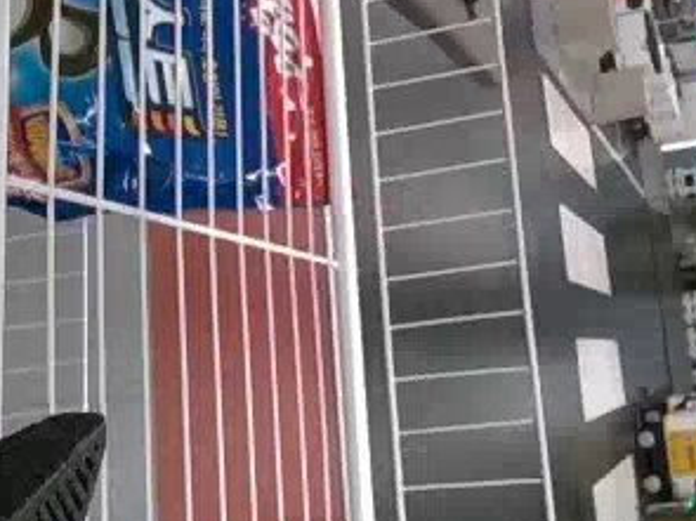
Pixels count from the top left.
Prompt: Tell me how far into the scene the spot at pixel (128, 83) sits, measured from the camera. Answer in cm.
Response: 46

Prompt: Is the spot at pixel (218, 182) located more distant from the camera compared to the spot at pixel (10, 510)?
Response: Yes.

Prompt: What is the distance between the camera and the spot at pixel (296, 93) (cm)?
Response: 51

Prompt: i need the depth for the spot at pixel (116, 64)
Answer in cm.
Response: 45

Prompt: Camera-to-spot at pixel (348, 185) range (cm)?
Response: 52

Prompt: Where along the depth axis is the spot at pixel (199, 152), counting from the camera (cm)?
Response: 48

Prompt: What's the 3D distance the spot at pixel (10, 510) to the spot at pixel (218, 182) (cm)?
Response: 35

Prompt: What is the distance between the spot at pixel (348, 185) and the spot at pixel (128, 83), measured point to point (cm)?
Response: 13

